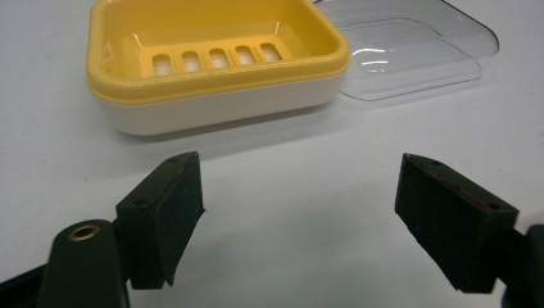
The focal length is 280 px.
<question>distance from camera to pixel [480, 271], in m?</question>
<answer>0.075</answer>
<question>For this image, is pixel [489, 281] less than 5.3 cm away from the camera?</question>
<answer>no</answer>
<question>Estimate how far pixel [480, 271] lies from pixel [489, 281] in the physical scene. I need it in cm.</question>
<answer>0.5</answer>
